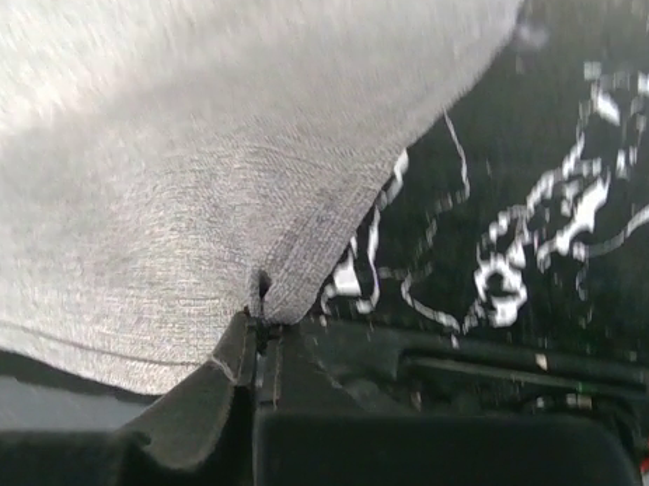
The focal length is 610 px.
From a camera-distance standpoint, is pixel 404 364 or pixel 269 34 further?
pixel 404 364

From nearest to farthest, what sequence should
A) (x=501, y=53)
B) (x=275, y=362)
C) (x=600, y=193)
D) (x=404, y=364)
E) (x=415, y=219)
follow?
(x=275, y=362), (x=501, y=53), (x=600, y=193), (x=415, y=219), (x=404, y=364)

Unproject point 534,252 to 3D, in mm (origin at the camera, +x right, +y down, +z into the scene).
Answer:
(97, 5, 284)

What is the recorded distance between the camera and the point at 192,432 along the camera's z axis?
7.5cm

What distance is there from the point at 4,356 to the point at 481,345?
33.0 cm

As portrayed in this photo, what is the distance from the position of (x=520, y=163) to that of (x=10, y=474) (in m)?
0.25

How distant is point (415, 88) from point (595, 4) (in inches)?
2.62

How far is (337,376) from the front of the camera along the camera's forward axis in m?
0.37

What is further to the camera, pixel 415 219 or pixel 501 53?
pixel 415 219

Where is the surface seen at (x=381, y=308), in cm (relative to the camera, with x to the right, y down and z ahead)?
(3.0, 3.5, 32.6)

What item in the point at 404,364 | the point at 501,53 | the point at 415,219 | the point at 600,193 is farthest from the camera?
the point at 404,364

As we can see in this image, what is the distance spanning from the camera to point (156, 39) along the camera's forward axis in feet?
0.79

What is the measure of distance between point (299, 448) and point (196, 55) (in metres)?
0.23

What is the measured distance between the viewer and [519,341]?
32.4 cm

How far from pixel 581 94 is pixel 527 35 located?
3.2cm

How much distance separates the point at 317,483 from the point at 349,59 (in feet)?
0.72

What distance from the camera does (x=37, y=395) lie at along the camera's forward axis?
0.46m

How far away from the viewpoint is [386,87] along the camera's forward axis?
9.34 inches

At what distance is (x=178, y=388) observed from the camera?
0.09 meters

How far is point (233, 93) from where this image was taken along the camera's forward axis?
9.62 inches

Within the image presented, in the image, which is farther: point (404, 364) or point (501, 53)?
point (404, 364)

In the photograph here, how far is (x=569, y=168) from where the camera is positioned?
9.99 inches

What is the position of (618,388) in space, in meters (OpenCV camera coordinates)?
(0.154, 0.076, 0.321)
